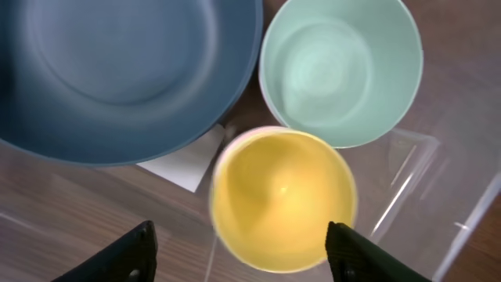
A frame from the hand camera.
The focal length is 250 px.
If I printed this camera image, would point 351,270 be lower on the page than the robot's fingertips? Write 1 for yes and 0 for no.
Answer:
1
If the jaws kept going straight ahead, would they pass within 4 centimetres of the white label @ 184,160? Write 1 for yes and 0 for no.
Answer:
0
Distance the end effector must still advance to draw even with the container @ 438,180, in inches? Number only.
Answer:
7
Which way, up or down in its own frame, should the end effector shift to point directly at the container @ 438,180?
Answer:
down
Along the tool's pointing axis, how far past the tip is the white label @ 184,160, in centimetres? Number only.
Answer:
14
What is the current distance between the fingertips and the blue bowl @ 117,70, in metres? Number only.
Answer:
0.18
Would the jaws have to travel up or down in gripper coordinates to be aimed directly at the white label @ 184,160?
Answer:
down
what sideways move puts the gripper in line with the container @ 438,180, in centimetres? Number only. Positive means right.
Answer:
21
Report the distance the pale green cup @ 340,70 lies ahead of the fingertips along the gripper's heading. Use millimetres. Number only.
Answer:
162
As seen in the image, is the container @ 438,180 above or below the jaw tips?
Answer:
above
